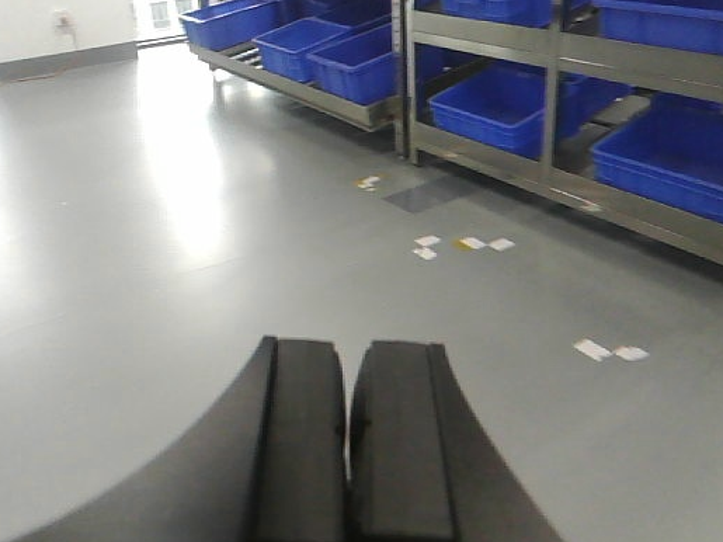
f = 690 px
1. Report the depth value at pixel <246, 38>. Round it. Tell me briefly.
It's roughly 12 ft from the lens.
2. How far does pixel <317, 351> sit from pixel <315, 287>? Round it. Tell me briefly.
Somewhere around 6 ft.
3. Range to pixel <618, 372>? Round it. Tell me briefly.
Maybe 5 ft.
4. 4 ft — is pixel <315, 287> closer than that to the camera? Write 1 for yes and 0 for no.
0
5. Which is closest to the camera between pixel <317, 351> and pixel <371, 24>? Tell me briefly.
Pixel <317, 351> is nearer.
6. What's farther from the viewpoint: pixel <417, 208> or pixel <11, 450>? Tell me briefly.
Pixel <417, 208> is more distant.
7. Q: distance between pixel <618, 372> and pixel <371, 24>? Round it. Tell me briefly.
~6 ft
